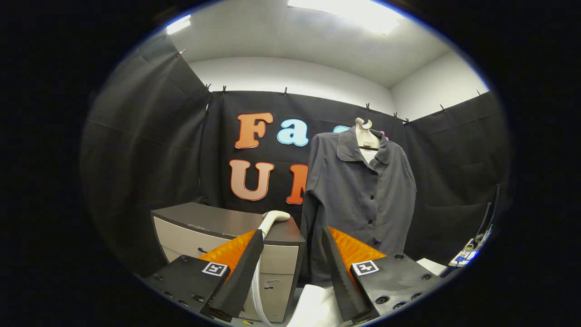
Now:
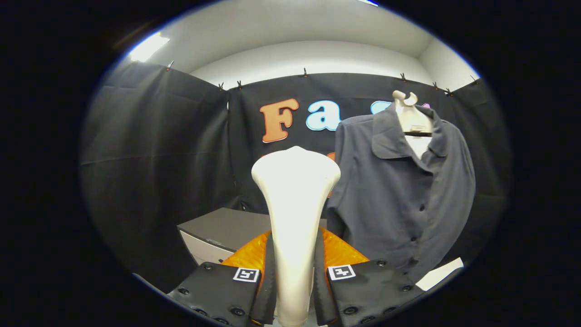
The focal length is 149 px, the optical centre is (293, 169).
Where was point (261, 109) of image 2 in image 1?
[239, 116]
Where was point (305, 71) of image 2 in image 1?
[285, 90]
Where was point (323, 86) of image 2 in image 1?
[298, 106]
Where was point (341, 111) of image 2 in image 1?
[308, 131]
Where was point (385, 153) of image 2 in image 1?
[345, 157]
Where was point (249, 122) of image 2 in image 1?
[224, 127]
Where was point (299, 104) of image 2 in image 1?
[274, 118]
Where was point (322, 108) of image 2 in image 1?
[293, 125]
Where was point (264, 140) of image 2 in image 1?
[236, 145]
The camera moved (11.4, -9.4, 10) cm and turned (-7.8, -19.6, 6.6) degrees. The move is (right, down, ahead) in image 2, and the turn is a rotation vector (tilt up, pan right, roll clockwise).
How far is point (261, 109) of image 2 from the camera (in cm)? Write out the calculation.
Same point in image 1: (239, 116)
Lens distortion: too large to triangulate
Depth ≈ 105.7 cm
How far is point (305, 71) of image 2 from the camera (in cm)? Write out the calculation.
Same point in image 1: (285, 90)
Lens distortion: too large to triangulate
Depth ≈ 99.5 cm
